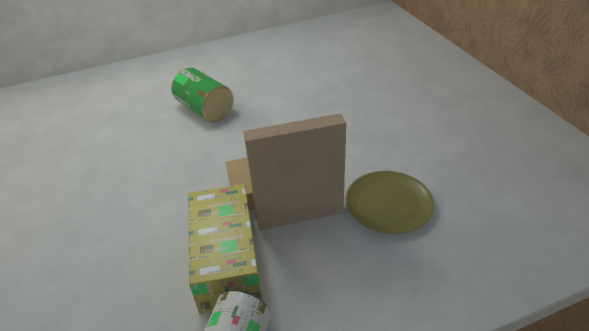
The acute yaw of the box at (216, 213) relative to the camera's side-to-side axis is 80°.
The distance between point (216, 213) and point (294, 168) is 12.1 cm.
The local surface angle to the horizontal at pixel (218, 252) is 0°.
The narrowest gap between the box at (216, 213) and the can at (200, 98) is 23.7 cm.
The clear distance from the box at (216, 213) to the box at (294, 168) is 0.9 cm.
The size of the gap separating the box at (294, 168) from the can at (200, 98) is 25.7 cm.
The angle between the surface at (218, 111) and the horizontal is 90°.
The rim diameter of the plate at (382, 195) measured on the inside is 12.7 cm.
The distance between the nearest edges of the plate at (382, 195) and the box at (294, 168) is 0.5 cm.
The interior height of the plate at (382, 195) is 0.8 cm.
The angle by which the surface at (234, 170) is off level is 0°.
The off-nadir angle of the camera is 48°.
